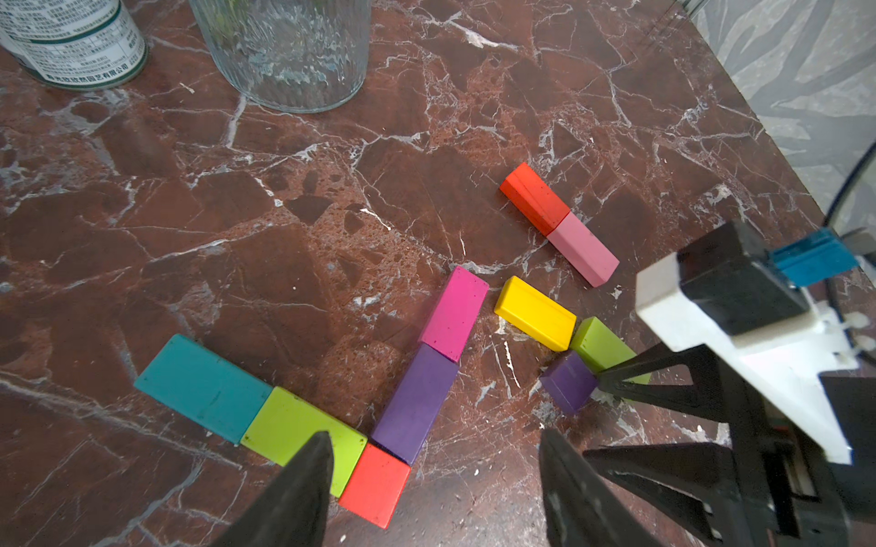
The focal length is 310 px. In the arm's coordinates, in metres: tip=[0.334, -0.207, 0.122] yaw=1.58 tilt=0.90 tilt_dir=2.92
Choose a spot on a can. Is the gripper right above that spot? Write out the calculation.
Can: at (71, 43)
Spot straight below the gripper: (392, 429)
Error right in the image ≈ -0.210 m
Error up in the image ≈ 0.205 m
Image right, in the arm's axes = (cos(yaw), sin(yaw)) = (cos(1.58), sin(1.58)) = (-0.009, 1.000)
Image up, in the arm's axes = (-sin(yaw), cos(yaw)) = (-1.000, -0.009)
Move = error right × image right + error up × image up = -0.210 × (-0.009, 1.000) + 0.205 × (-1.000, -0.009) = (-0.203, -0.212) m
Goal = tip + move = (0.334, -0.207) + (-0.203, -0.212) = (0.131, -0.419) m
Length of the move = √((-0.203)² + (-0.212)²) = 0.294 m
Lined up (within 0.02 m)? 0.294 ≥ 0.02, so no
